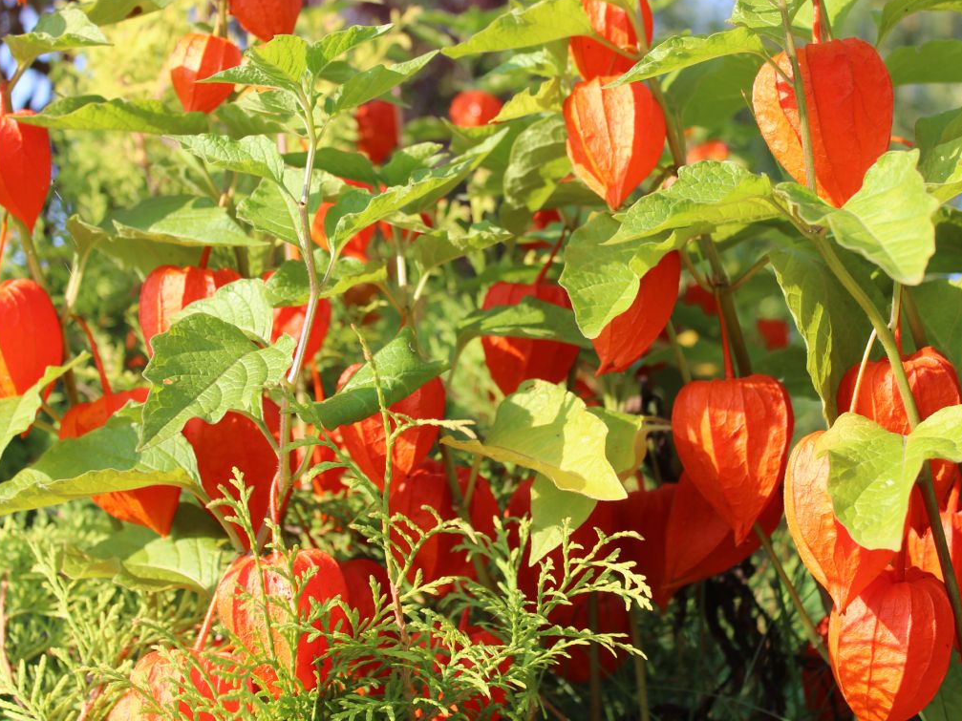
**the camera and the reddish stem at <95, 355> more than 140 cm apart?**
No

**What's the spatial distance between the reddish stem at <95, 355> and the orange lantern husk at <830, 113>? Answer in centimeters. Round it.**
Going straight from the reddish stem at <95, 355> to the orange lantern husk at <830, 113> covers 29 cm.

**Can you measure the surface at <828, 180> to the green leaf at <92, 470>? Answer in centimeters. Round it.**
distance from the surface at <828, 180> to the green leaf at <92, 470> is roughly 27 cm

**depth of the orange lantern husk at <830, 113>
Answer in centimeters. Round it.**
Looking through the camera, the orange lantern husk at <830, 113> is about 49 cm away.

